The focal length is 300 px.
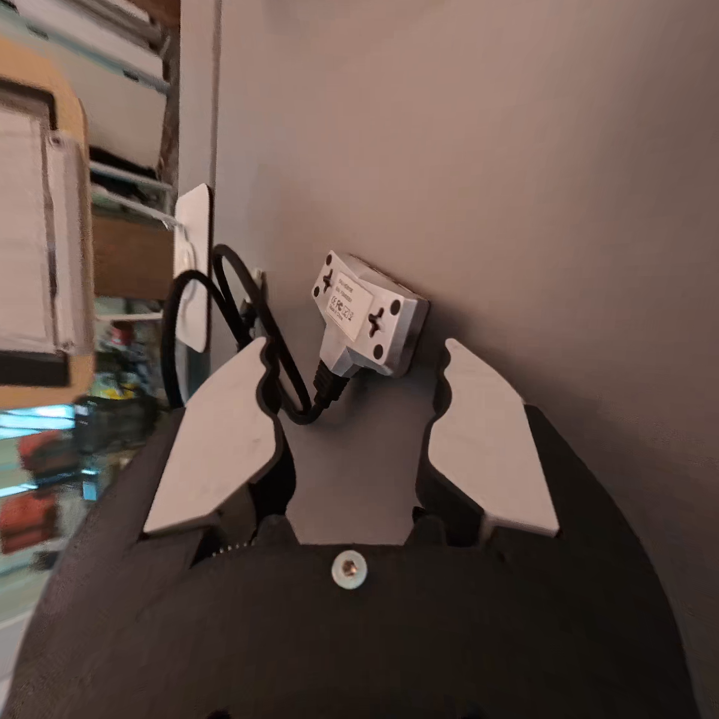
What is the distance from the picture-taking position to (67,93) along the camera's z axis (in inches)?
11.24

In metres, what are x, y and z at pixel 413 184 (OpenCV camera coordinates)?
(0.029, -0.096, 0.165)

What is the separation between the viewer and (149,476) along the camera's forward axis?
6.9 centimetres

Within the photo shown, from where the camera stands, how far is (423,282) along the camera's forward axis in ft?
0.532

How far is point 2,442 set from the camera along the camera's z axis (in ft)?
14.097

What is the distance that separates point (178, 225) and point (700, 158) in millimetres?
545

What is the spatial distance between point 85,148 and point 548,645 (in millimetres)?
468

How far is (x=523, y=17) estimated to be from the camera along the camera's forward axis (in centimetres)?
12.4

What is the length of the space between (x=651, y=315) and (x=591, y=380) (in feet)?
0.090

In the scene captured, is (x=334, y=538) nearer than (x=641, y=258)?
No

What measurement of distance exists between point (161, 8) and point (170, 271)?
5.495 feet

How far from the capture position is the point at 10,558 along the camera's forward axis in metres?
2.948

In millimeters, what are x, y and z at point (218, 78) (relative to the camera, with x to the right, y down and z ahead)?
(-166, -331, 355)

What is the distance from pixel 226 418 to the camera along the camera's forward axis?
8.4cm

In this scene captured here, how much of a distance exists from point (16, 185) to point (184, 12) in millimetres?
377

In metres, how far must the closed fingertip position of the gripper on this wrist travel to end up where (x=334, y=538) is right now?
0.170

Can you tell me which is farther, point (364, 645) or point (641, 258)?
point (641, 258)

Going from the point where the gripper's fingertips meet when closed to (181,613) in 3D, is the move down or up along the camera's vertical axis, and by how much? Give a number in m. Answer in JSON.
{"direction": "down", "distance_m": 0.047}

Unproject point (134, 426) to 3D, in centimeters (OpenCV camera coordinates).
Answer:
(-219.6, 65.7, 295.0)

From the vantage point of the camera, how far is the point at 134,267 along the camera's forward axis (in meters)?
2.236

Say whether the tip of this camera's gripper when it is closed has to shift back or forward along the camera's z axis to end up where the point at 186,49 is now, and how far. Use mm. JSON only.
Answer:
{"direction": "forward", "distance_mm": 291}

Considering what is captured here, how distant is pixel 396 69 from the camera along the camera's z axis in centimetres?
17.0

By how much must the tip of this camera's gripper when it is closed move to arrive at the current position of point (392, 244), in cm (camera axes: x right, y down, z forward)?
(2.0, -5.8, 3.3)

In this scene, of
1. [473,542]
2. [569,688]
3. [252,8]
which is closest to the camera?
[569,688]

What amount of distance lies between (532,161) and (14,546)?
172.99 inches

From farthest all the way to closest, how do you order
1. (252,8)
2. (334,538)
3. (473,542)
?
(252,8) > (334,538) > (473,542)

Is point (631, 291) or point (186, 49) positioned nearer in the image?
point (631, 291)
